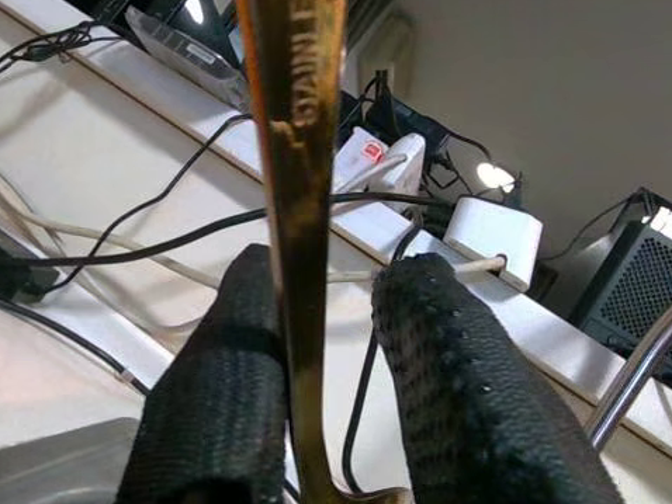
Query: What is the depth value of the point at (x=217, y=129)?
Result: Depth: 48.3 centimeters.
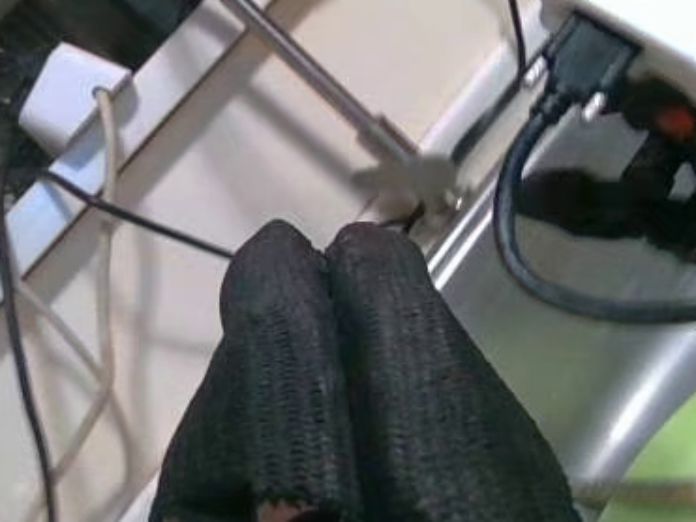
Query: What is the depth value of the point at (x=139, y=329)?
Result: Depth: 55.6 centimeters.
